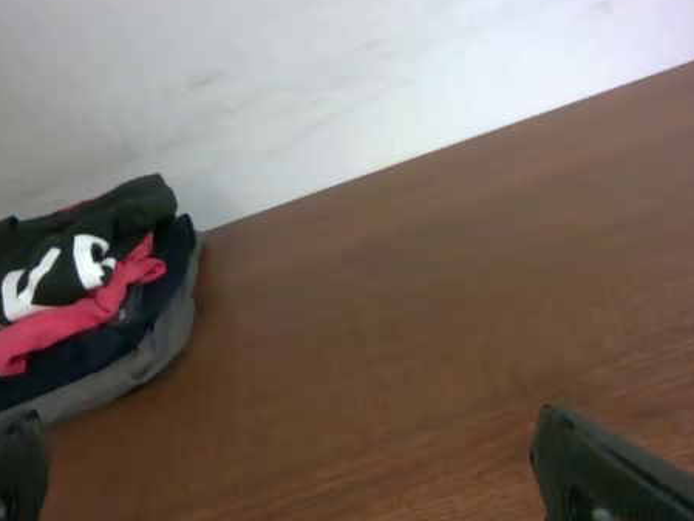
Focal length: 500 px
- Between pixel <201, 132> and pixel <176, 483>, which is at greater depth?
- Pixel <201, 132> sits farther back.
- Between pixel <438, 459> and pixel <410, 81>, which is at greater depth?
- Pixel <410, 81> sits farther back.
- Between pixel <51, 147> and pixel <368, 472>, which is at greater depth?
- Pixel <51, 147> sits farther back.
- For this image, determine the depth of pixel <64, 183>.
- Roughly 0.56 meters.
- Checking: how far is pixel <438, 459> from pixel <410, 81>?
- roughly 0.44 meters
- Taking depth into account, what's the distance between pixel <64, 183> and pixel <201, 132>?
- Looks like 0.18 meters.
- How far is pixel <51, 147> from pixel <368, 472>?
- Around 0.50 meters.
